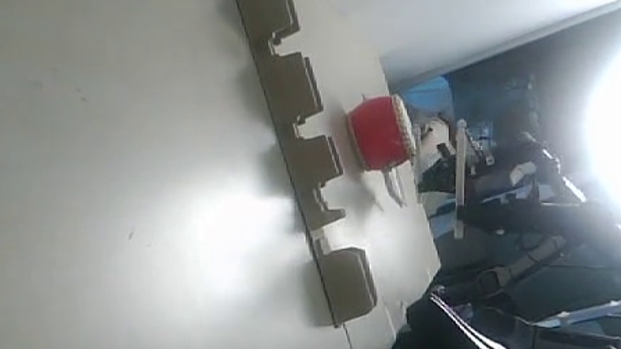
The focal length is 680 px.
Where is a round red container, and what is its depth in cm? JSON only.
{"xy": [381, 128], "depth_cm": 128.8}
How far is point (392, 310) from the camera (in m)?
1.184
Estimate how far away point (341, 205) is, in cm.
104.5
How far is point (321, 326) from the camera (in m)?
0.781
